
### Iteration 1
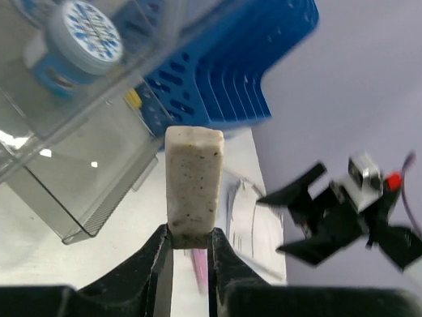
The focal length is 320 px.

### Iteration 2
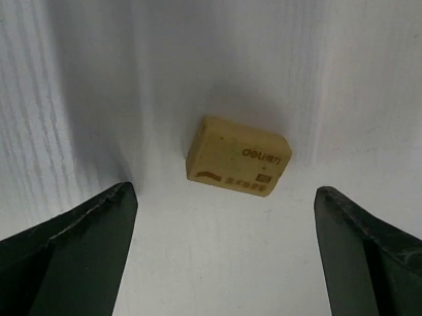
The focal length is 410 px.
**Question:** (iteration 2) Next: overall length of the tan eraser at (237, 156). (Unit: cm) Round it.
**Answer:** roughly 4 cm

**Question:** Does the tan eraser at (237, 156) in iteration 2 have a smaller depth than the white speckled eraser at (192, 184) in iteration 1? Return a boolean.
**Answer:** false

